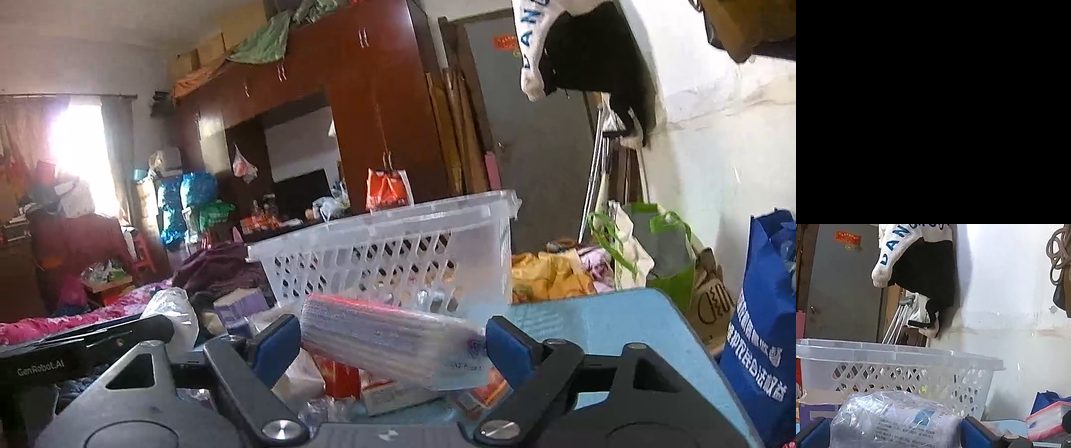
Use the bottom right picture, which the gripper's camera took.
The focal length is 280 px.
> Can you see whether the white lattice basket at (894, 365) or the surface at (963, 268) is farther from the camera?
surface at (963, 268)
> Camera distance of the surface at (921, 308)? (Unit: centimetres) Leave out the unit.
160.9
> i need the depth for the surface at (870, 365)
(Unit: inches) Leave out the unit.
12.0
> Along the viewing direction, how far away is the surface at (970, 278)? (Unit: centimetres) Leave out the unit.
147.8
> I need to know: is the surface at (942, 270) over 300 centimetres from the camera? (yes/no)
no
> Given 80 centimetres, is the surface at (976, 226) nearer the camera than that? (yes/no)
no
